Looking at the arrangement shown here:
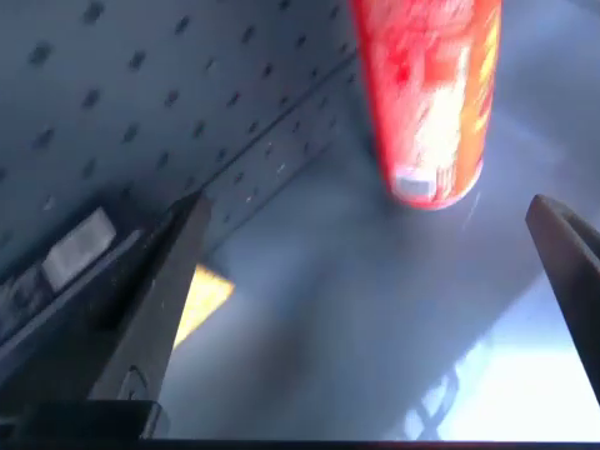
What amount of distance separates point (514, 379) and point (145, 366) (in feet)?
0.652

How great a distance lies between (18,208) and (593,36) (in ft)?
1.244

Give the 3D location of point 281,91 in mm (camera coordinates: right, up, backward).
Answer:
(-10, 77, -241)

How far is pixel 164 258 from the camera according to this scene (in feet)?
0.323

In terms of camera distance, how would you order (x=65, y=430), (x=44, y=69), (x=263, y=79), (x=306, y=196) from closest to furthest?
(x=65, y=430) < (x=44, y=69) < (x=263, y=79) < (x=306, y=196)

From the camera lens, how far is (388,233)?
0.865 ft

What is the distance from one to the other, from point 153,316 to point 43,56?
0.407 ft

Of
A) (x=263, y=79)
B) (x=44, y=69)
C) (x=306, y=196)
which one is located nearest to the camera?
(x=44, y=69)

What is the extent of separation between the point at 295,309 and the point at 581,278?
0.623 feet

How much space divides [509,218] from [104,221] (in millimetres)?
227

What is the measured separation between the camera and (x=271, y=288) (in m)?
0.272

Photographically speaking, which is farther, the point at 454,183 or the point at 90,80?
the point at 454,183

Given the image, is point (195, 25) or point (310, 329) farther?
point (310, 329)

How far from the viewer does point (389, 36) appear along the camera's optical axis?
0.155 metres

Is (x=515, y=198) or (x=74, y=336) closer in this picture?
(x=74, y=336)

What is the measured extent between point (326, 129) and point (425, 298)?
5.28 inches

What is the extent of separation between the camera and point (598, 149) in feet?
0.819

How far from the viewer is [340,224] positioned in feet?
0.907

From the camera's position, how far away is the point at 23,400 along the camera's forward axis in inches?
2.69

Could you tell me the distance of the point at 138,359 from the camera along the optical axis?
0.084m

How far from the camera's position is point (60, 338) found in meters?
0.080

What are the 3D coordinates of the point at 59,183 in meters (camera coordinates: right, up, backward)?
(-0.108, 0.019, -0.195)

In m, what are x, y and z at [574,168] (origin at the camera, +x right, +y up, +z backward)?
(0.177, 0.037, -0.249)
